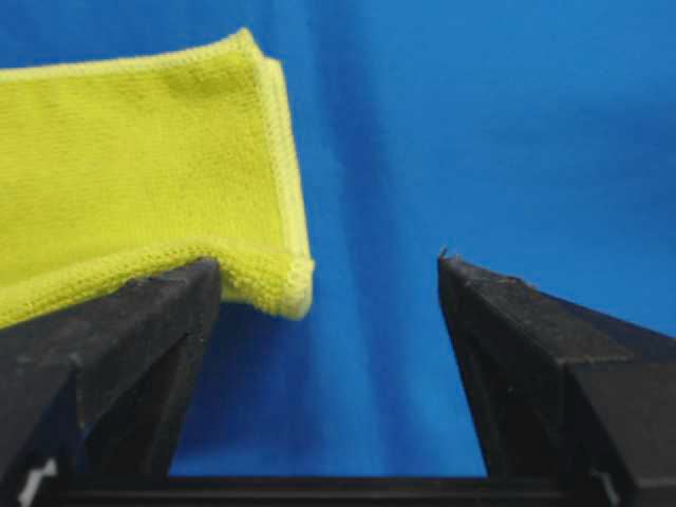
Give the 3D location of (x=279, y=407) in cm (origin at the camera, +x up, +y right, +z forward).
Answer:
(-4.5, -1.3, 19.0)

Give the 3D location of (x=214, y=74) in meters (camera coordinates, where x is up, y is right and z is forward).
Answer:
(0.052, -0.033, 0.201)

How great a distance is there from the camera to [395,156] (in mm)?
210

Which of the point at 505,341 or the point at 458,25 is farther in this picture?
the point at 458,25

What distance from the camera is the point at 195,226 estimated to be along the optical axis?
0.19 m

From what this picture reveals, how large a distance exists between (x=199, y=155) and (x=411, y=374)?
0.09m

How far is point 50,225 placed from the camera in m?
0.19

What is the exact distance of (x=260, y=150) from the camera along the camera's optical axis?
0.652 ft

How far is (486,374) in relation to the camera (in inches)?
4.94

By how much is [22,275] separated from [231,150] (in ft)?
0.22

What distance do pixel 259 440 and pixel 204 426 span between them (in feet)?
0.05

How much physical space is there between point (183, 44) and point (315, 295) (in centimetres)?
9.3

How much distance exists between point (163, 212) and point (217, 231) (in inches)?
0.65

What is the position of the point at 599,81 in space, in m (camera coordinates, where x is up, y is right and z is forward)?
(0.054, 0.089, 0.218)

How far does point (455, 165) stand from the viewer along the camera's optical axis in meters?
0.21

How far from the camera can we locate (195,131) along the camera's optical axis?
20.1 cm

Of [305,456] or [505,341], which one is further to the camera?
[305,456]

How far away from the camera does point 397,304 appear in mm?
199

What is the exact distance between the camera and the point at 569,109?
0.706 ft

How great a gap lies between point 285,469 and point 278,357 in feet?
0.10

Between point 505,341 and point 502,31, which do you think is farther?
point 502,31
